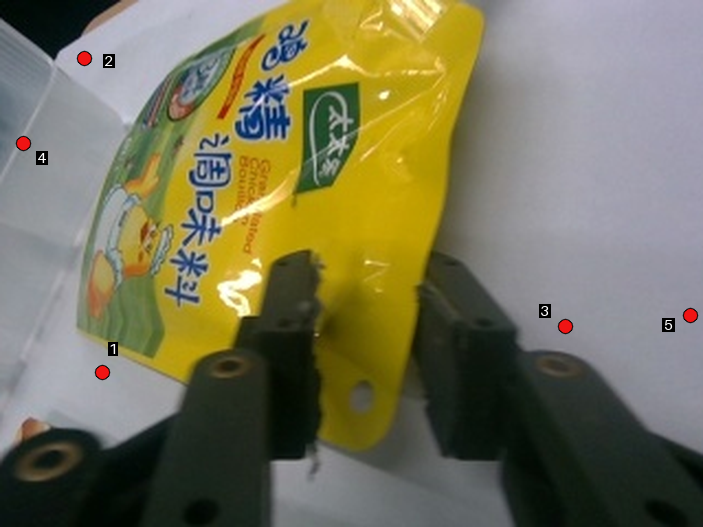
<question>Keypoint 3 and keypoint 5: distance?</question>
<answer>2.1 centimetres</answer>
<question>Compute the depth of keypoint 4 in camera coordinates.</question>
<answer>22.8 centimetres</answer>
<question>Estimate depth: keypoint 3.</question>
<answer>10.0 centimetres</answer>
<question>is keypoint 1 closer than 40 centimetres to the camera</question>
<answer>yes</answer>
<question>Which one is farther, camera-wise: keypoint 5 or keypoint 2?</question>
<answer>keypoint 2</answer>
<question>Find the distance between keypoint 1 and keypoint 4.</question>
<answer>12.5 centimetres</answer>
